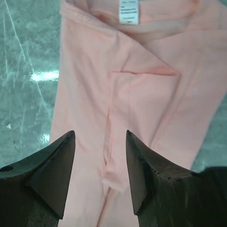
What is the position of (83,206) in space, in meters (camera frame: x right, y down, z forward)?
(-0.055, 0.173, 0.343)

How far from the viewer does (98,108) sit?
290 millimetres

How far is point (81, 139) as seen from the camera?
309mm

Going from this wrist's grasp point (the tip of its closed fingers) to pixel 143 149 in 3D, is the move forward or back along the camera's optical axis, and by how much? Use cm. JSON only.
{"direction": "back", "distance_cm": 4.6}

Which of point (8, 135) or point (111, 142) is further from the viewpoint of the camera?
point (8, 135)

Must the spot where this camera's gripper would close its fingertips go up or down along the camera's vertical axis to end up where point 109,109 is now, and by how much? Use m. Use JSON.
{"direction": "up", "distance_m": 0.024}

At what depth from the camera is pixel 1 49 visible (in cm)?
29.8

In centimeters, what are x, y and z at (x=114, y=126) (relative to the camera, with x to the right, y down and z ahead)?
(0.1, 2.0, 29.2)

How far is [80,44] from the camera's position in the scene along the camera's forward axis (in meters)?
0.264

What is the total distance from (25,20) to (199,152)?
0.329 meters

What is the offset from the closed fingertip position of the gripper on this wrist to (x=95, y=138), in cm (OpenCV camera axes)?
(-1.9, 2.4, 15.5)

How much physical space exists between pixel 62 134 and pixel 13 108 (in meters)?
0.101

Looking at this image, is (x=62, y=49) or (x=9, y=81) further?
(x=9, y=81)

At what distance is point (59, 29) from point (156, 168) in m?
0.264

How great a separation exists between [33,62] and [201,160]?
30.0cm

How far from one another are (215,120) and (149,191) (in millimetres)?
234

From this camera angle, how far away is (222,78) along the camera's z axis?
24.6 centimetres

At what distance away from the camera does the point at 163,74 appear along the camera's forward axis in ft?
0.846

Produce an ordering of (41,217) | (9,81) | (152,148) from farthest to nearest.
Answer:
(9,81)
(152,148)
(41,217)

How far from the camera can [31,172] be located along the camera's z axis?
69 mm

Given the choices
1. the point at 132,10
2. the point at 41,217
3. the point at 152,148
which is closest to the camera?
the point at 41,217

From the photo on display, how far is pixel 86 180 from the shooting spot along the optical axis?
0.327 metres

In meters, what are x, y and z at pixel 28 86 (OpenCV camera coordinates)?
(-0.142, -0.045, 0.305)

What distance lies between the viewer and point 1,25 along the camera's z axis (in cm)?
28.8

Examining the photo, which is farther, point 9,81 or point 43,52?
point 9,81

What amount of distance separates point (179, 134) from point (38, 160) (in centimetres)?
23.1

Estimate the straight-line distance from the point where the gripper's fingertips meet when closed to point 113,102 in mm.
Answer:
139
